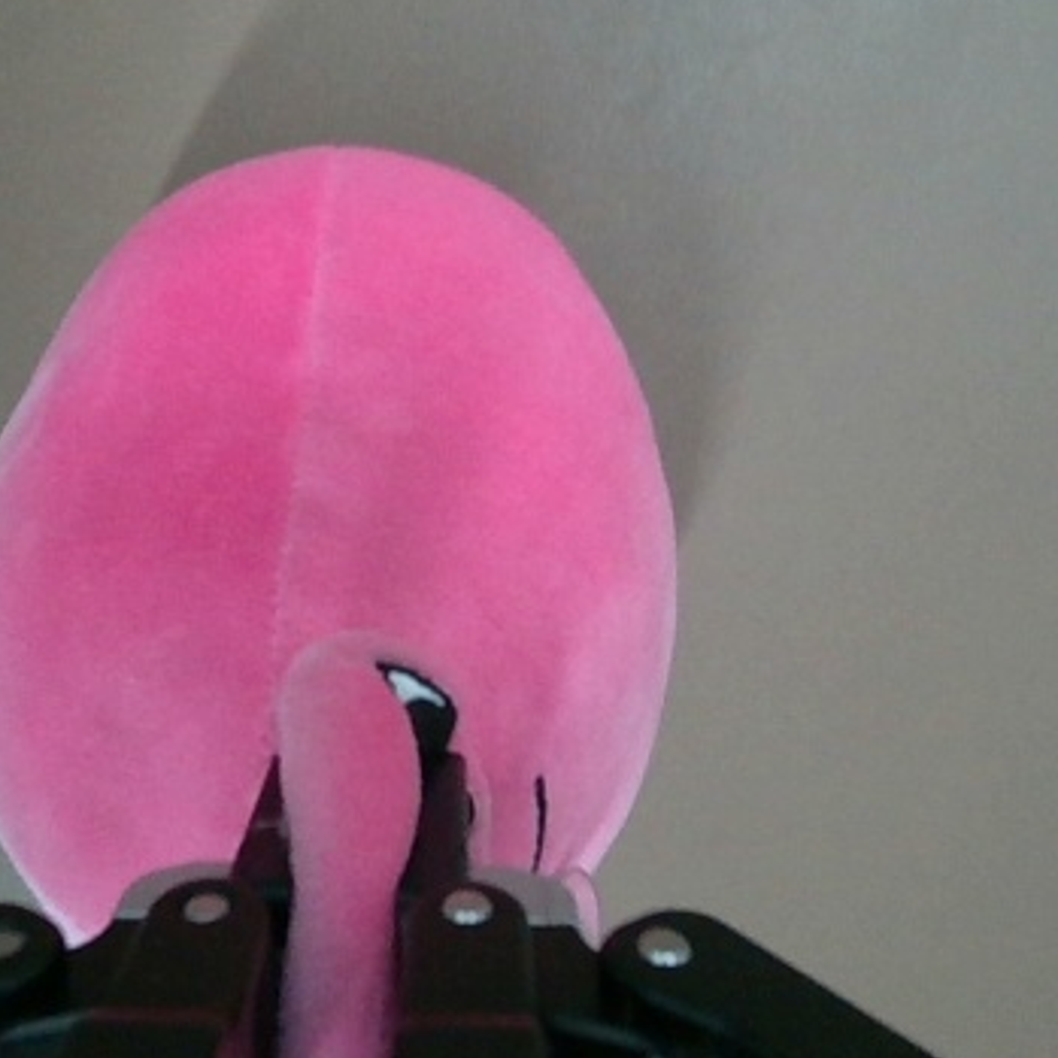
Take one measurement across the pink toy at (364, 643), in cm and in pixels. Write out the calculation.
Real size ≈ 12.0 cm
Endpoints: (33, 381), (611, 838)
Size in the image = √((611 − 33)² + (838 − 381)²) = 737 px
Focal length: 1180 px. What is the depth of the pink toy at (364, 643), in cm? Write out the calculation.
Distance = focal length × real size / size in the image = 1180 × 12.0 / 737 = 19.2 cm
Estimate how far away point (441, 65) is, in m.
0.279
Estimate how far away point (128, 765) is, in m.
0.167
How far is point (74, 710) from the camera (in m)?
0.170
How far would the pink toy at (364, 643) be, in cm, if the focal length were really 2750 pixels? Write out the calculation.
Distance = focal length × real size / size in the image = 2750 × 12.0 / 737 = 44.8 cm
